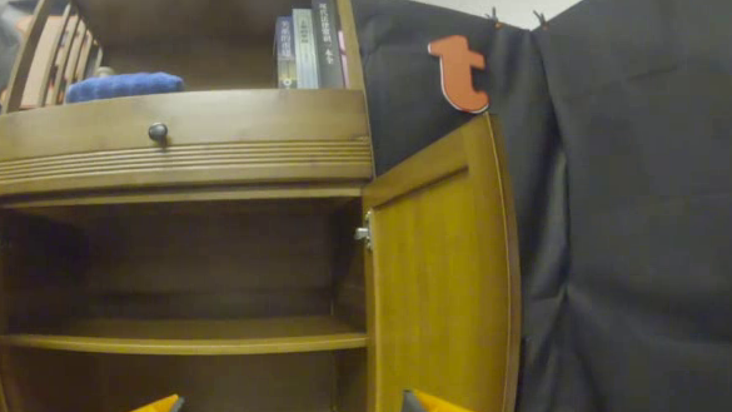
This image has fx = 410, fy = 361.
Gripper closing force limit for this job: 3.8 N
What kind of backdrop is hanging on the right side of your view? Dark fabric sheets
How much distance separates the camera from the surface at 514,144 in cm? approx. 112.1 centimetres
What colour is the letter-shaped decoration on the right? Orange-red
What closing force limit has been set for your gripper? My gripper's closing force limit is 3.8 N.
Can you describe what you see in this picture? A wooden cabinet stands with its right door open and its inner shelves looking empty, with books and a folded blue cloth on the shelf above and an orange letter t on the dark fabric beside it.
